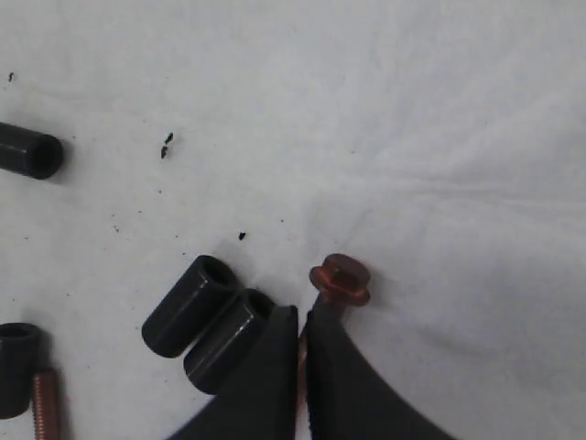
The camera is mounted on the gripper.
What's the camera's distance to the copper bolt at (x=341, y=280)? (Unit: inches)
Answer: 5.4 inches
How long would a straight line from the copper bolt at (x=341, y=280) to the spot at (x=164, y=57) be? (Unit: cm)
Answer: 10.4 centimeters
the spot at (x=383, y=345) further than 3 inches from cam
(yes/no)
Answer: yes
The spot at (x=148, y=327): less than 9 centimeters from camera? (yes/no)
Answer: no
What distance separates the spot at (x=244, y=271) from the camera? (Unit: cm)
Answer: 16.4 centimeters
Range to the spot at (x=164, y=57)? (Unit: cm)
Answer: 16.7 centimeters
